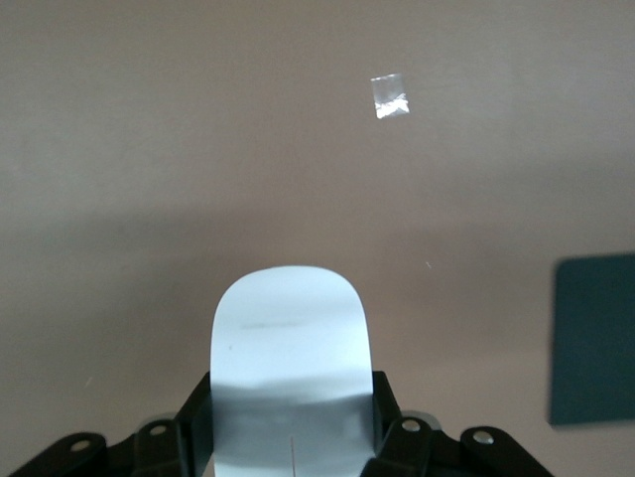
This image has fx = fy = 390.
Prompt: For this image, determine the depth of the mouse located at x=290, y=348.
(A) 5.5 inches
(B) 2.9 inches
(C) 1.6 inches
Response: A

Prompt: distance camera the spot at x=334, y=267
(A) 25.5 inches
(B) 12.3 inches
Response: B

Prompt: please estimate depth for the spot at x=103, y=402
(A) 13.2 inches
(B) 5.9 inches
(C) 8.8 inches
Response: A

Prompt: From the camera, how far is the spot at x=316, y=178?
(A) 11.7 inches
(B) 22.1 inches
Response: A

